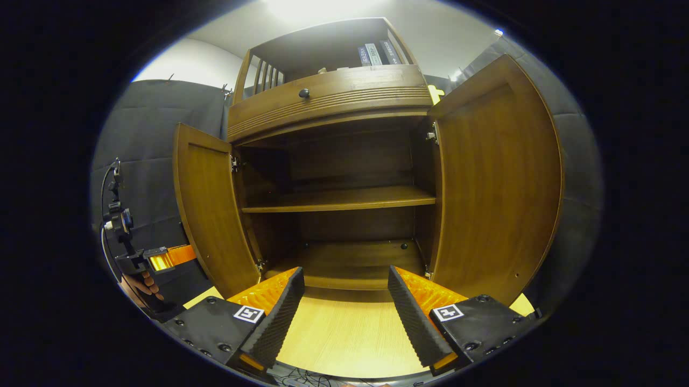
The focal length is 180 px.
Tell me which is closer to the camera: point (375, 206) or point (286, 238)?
point (375, 206)

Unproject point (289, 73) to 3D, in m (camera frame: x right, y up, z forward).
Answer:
(-0.290, 0.726, 0.635)

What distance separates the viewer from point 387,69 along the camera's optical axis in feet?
0.963

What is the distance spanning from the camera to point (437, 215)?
13.97 inches

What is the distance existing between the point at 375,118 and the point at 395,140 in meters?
0.374

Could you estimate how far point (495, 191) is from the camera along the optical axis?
0.149 m

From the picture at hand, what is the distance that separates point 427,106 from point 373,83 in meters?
0.132

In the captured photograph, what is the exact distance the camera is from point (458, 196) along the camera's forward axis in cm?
25.7

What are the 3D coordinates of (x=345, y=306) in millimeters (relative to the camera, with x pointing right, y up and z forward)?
(-3, -401, 460)

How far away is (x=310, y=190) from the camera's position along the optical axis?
30.11 inches

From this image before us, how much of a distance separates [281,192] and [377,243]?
0.502 meters

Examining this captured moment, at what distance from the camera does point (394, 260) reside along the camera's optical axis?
60.5 cm

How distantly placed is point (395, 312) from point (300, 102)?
0.711m

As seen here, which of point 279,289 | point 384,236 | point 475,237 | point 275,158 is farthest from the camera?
point 384,236

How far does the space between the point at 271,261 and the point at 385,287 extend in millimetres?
428

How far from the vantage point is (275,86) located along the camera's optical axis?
61.6cm

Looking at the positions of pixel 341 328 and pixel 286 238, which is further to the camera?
pixel 286 238

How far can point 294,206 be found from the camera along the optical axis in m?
0.425

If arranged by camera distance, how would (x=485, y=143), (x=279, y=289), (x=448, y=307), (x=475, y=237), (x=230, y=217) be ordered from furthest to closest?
(x=230, y=217) → (x=475, y=237) → (x=485, y=143) → (x=279, y=289) → (x=448, y=307)

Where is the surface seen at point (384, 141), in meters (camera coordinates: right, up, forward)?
(0.161, 0.270, 0.682)

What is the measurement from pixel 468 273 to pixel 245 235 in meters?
0.567

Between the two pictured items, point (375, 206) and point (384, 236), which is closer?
point (375, 206)

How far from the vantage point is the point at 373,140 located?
688 mm
